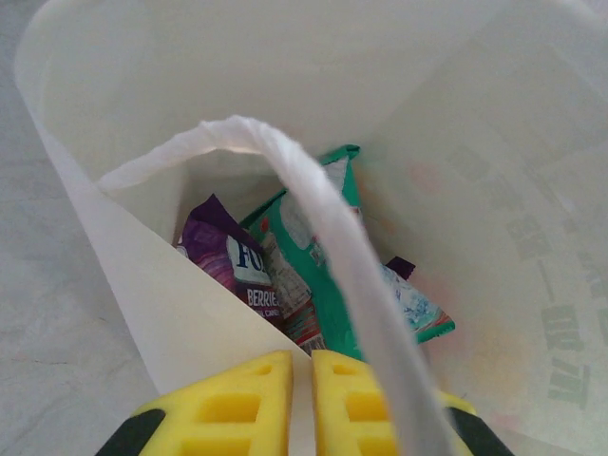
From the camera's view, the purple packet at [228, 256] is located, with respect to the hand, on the left.
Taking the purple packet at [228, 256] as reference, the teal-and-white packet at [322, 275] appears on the right side in the photo.
